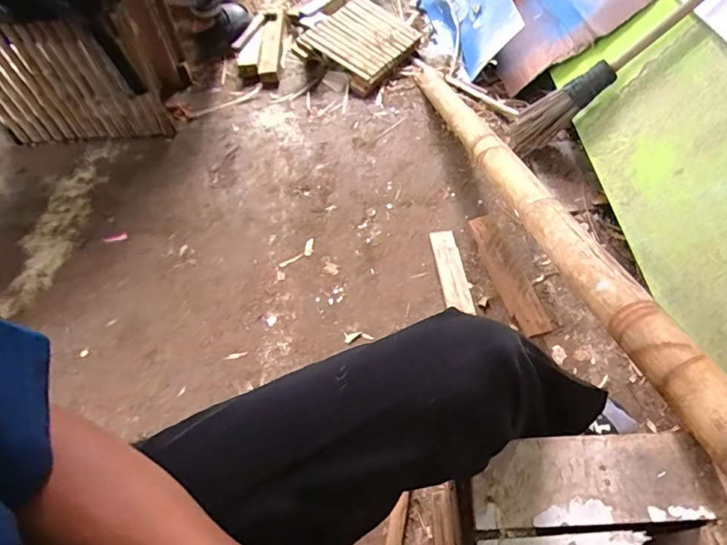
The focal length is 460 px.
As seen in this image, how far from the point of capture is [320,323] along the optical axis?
0.98m

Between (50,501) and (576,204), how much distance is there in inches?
44.45

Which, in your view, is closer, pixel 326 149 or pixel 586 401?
pixel 586 401

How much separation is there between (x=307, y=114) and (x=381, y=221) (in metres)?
0.48

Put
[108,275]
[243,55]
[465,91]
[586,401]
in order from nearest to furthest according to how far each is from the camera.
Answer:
1. [586,401]
2. [108,275]
3. [465,91]
4. [243,55]

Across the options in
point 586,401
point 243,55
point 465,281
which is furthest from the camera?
point 243,55

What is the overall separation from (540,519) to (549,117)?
102.0cm

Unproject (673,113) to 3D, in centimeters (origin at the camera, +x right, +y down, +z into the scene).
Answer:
(68.2, -35.0, 95.8)

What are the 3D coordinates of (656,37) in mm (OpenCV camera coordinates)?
(703, -564, 1047)

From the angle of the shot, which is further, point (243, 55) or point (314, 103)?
point (243, 55)

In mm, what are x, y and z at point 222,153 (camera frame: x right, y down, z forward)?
(-380, -327, 1304)

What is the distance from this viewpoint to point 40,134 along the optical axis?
4.410 feet

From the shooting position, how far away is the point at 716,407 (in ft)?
1.37

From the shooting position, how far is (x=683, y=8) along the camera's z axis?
0.99 meters

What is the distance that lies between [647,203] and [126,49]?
4.213 feet

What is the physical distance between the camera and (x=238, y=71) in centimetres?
152.4

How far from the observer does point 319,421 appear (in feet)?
1.17

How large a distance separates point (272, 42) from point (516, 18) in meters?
0.83

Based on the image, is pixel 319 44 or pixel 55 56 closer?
pixel 55 56

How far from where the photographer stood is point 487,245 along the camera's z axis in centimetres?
103.3

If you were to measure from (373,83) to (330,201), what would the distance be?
0.50 meters

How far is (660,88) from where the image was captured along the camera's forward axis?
1007 millimetres

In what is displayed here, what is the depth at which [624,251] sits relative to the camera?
1.01m
